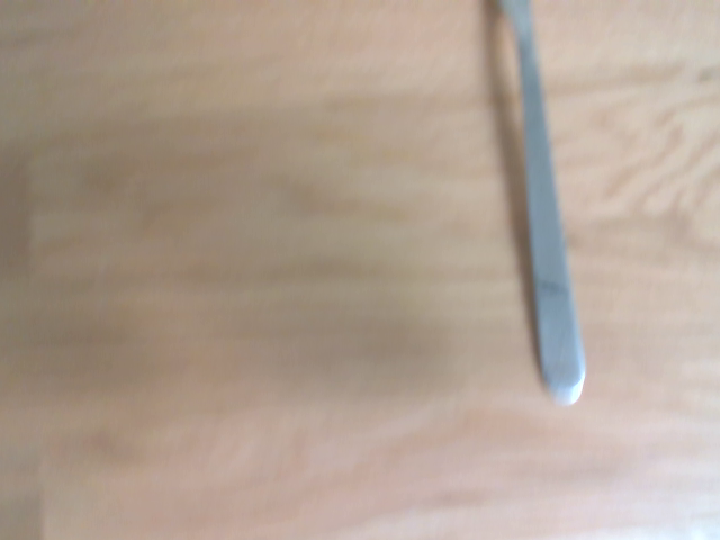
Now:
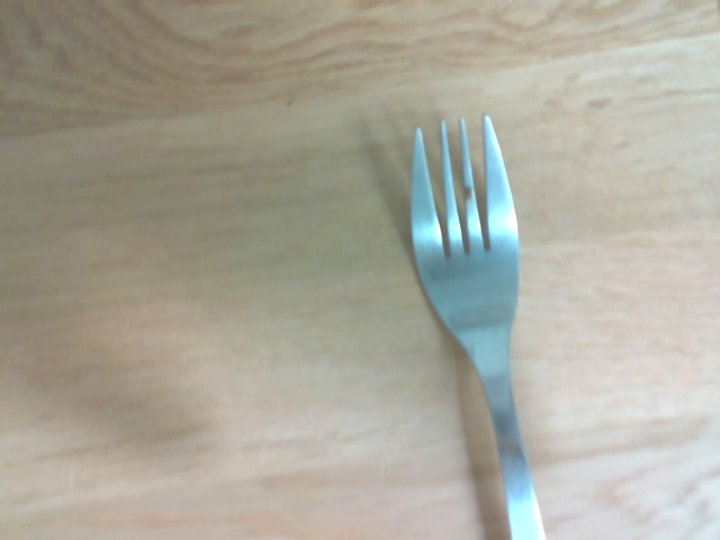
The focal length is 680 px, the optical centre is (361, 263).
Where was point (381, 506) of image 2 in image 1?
[421, 124]
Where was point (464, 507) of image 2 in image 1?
[486, 127]
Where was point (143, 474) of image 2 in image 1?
[234, 94]
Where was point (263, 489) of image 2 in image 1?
[328, 109]
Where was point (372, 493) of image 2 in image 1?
[415, 114]
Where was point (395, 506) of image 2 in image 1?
[432, 125]
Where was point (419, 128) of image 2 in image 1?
out of view
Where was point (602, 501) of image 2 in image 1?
[597, 124]
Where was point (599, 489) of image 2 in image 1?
[594, 115]
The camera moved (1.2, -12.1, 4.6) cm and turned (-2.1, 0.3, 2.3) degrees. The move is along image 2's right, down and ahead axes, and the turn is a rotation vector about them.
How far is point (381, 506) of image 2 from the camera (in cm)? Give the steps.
Same point in image 1: (421, 124)
Lens distortion: small
Corrected for the turn = (421, 124) rotated by (2.1, -0.3, -2.3) degrees = (412, 96)
Parallax in y = 96 − 506 = -410 px
Pixels from centre = 96 − 263 = -167 px
Depth = (focal length × move down − pixels from centre × move ahead) ÷ parallax = (680 × (-12.1) − (-167) × 4.6) ÷ (-410) = (-8228 − (-768.2)) ÷ (-410) = -7459.8 ÷ (-410) = 18.2 cm
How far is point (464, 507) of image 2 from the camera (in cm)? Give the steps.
Same point in image 1: (486, 127)
Lens distortion: small
Corrected for the turn = (486, 127) rotated by (2.1, -0.3, -2.3) degrees = (477, 96)
Parallax in y = 96 − 507 = -411 px
Pixels from centre = 96 − 263 = -167 px
Depth = (focal length × move down − pixels from centre × move ahead) ÷ parallax = (680 × (-12.1) − (-167) × 4.6) ÷ (-411) = (-8228 − (-768.2)) ÷ (-411) = -7459.8 ÷ (-411) = 18.2 cm
